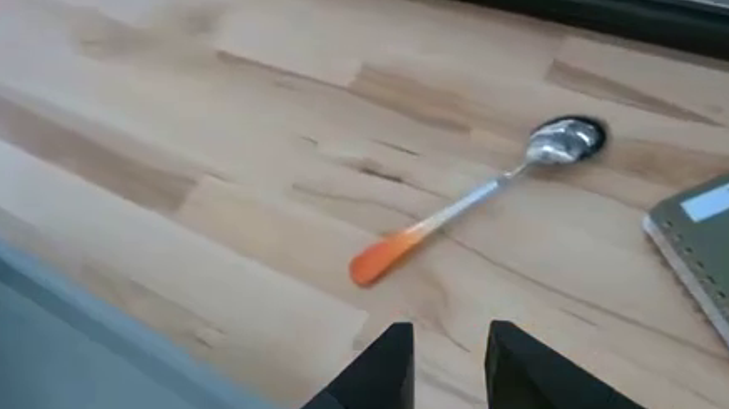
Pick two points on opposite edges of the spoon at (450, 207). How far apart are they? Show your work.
Actual size ≈ 16.6 cm
Endpoints: (350, 266), (597, 122)
Size in the image = √((597 - 350)² + (266 - 122)²) = 286 px
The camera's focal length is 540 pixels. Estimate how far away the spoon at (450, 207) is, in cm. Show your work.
Distance from the camera = focal length × actual size / size in the image = 540 × 16.6 / 286 = 31.3 cm
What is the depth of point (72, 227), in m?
0.368
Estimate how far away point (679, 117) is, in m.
0.310
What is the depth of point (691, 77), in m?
0.320
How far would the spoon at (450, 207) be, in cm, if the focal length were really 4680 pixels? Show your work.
Distance from the camera = focal length × actual size / size in the image = 4680 × 16.6 / 286 = 271.6 cm
